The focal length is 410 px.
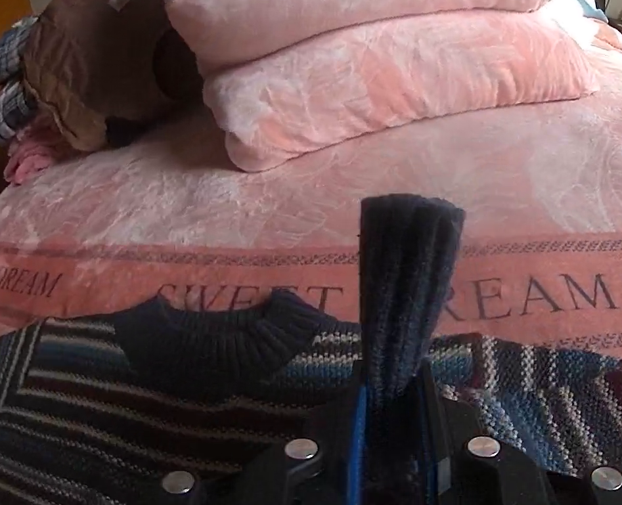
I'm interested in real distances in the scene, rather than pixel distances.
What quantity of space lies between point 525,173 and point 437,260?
0.379 meters

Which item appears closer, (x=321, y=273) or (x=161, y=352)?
(x=161, y=352)

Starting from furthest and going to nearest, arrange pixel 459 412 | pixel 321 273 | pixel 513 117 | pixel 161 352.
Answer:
pixel 513 117
pixel 321 273
pixel 161 352
pixel 459 412

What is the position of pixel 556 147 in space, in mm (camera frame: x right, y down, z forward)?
(316, -144, 445)

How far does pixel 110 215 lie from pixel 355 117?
36.9 centimetres

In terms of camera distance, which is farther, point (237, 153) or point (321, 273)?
point (237, 153)

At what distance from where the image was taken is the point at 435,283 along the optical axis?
0.110 metres

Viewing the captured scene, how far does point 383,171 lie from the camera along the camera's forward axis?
0.469 meters

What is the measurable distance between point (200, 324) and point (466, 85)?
44.9cm

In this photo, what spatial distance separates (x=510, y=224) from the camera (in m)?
0.355

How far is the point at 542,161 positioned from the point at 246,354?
400 mm

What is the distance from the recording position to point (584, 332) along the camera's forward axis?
24.7cm

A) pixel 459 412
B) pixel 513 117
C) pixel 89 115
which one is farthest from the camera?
pixel 89 115

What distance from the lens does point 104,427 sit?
0.270m

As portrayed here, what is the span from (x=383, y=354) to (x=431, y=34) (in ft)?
1.637

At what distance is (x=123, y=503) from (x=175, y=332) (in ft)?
0.489

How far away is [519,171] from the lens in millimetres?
417

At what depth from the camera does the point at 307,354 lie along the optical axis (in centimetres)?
28.1

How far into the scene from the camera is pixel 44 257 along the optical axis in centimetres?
49.7

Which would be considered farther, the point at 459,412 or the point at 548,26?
the point at 548,26

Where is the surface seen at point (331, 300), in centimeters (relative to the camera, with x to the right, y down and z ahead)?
(1.7, 4.0, 33.3)

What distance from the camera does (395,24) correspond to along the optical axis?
0.469 meters

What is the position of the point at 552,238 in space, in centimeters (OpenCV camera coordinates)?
(22.4, -1.5, 32.8)
